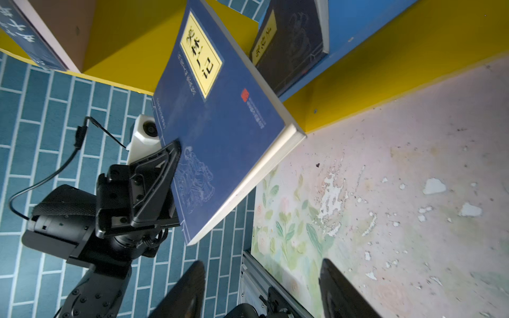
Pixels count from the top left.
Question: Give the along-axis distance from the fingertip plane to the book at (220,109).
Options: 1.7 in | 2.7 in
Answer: 2.7 in

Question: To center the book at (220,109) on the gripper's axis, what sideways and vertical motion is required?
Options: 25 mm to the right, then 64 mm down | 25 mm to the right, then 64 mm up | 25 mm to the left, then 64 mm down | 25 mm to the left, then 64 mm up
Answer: 25 mm to the left, then 64 mm up

